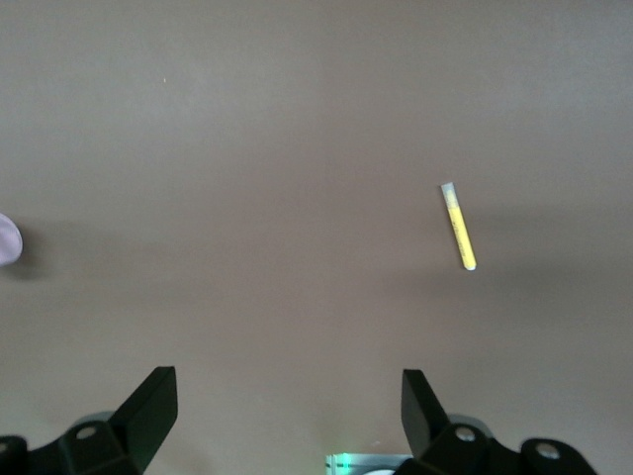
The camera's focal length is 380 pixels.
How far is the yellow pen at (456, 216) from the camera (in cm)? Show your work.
Real span ≈ 13.5 cm
Edges: (446, 183), (472, 270)
Span in the image = √((472 − 446)² + (270 − 183)²) = 91 px
Depth = focal length × real span / span in the image = 380 × 13.5 / 91 = 56.4 cm
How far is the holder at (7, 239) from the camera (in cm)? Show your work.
Real span ≈ 6.6 cm
Edges: (11, 221), (11, 263)
Span in the image = 263 − 221 = 42 px
Depth = focal length × real span / span in the image = 380 × 6.6 / 42 = 59.7 cm
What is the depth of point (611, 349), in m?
0.584
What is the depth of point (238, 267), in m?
0.588
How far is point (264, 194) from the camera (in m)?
0.556
